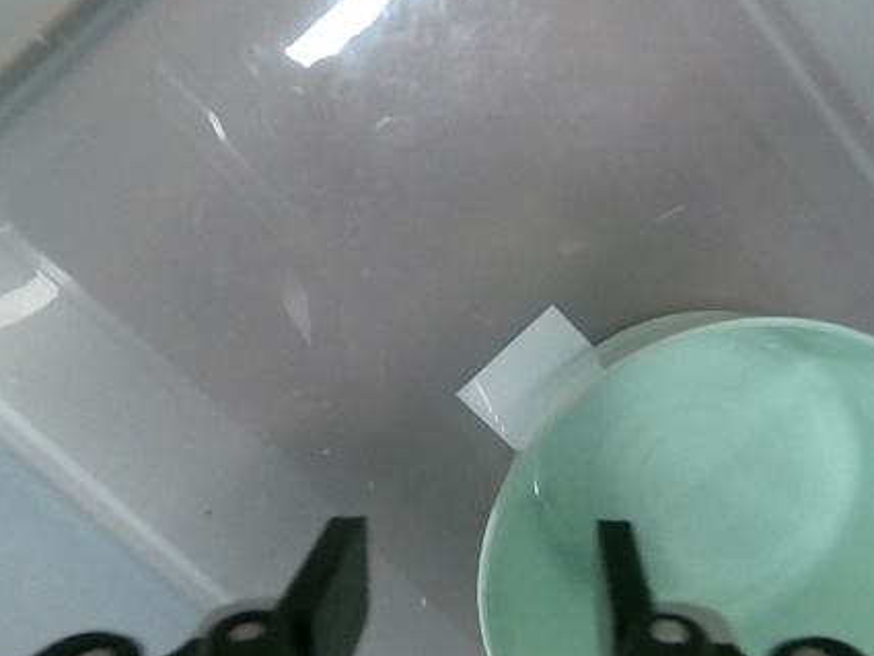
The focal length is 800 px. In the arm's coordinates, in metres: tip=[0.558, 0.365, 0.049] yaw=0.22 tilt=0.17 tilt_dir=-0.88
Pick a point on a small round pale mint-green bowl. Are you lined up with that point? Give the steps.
Small round pale mint-green bowl: pixel (800, 478)
Going straight down, the gripper lands at: (477, 442)
Error right in the image ~ 0.091 m
Error up in the image ~ -0.015 m
Image right, in the arm's axes = (cos(yaw), sin(yaw)) = (cos(0.22), sin(0.22)) = (0.976, 0.218)
Image up, in the arm's axes = (-sin(yaw), cos(yaw)) = (-0.218, 0.976)
Move = error right * image right + error up * image up = 0.091 * (0.976, 0.218) + (-0.015) * (-0.218, 0.976) = (0.092, 0.005) m
New position = tip + move = (0.558, 0.365) + (0.092, 0.005) = (0.650, 0.370) m
Distance to move = sqrt(0.092**2 + 0.005**2) = 0.092 m
Lined up (within 0.02 m)? 0.092 >= 0.02, so no
